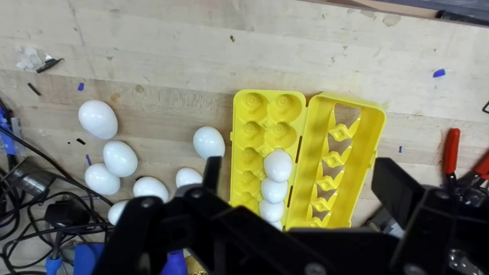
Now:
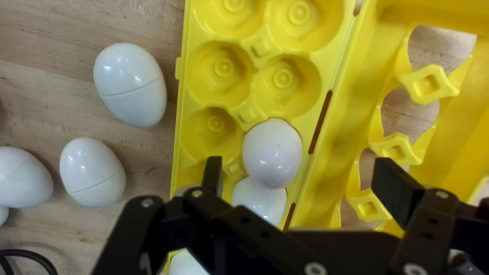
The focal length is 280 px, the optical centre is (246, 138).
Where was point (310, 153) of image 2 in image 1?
[296, 162]
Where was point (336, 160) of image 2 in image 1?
[311, 162]
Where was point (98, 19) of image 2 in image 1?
[188, 115]
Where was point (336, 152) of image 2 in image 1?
[310, 158]
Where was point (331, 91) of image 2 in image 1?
[301, 135]
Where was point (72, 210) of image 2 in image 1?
hidden
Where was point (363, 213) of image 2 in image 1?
[324, 187]
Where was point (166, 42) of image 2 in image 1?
[220, 120]
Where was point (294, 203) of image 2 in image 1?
[292, 185]
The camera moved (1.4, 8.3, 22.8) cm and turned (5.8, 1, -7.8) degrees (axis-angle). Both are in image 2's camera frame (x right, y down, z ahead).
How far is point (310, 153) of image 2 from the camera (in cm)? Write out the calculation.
In image 1: (296, 162)
Lens distortion: small
With the camera's turn undone = (296, 162) rotated by (-5.8, -1, 7.8) degrees = (286, 197)
Shift in y = 197 - 153 = 44 px
Pixels from centre = 197 - 138 = 59 px
Depth = (focal length × move down - pixels from centre × move ahead) / shift = (280 × 8.3 - 59 × 22.8) / 44 = (2324 - 1345.2) / 44 = 978.8 / 44 = 22.2 cm
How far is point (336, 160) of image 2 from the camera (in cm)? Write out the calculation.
In image 1: (311, 162)
Lens distortion: small
With the camera's turn undone = (311, 162) rotated by (-5.8, -1, 7.8) degrees = (301, 199)
Shift in y = 199 - 160 = 39 px
Pixels from centre = 199 - 138 = 61 px
Depth = (focal length × move down - pixels from centre × move ahead) / shift = (280 × 8.3 - 61 × 22.8) / 39 = (2324 - 1390.8) / 39 = 933.2 / 39 = 23.9 cm
